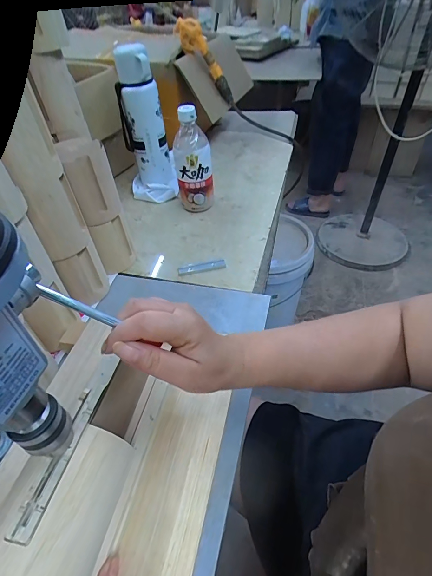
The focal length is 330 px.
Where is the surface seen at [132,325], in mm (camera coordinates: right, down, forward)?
(-58, 26, 231)

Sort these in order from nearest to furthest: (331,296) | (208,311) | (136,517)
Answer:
1. (136,517)
2. (208,311)
3. (331,296)

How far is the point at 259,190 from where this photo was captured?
0.712 metres

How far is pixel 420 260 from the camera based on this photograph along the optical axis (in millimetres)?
1535

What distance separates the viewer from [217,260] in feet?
1.856

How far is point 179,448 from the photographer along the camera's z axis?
1.072 ft

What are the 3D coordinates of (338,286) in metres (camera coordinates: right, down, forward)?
(0.522, -0.007, 1.417)

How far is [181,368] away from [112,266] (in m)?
0.355

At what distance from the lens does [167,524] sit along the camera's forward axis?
285 mm

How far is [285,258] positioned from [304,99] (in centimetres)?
203.6

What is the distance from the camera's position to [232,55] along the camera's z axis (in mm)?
831

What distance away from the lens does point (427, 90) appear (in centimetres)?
174.0

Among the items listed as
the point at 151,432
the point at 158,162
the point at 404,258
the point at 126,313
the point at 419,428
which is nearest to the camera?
the point at 419,428

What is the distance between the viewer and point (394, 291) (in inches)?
55.71

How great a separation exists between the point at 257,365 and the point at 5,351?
18.3cm

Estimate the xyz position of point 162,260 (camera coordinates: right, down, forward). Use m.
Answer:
(-0.092, -0.047, 0.570)

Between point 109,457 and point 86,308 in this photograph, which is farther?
point 109,457

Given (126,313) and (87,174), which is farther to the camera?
(87,174)

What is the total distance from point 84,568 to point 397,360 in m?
0.292

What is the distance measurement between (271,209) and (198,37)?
0.401m

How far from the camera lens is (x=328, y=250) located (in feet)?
5.174

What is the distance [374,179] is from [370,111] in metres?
0.493

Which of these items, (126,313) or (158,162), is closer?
(126,313)
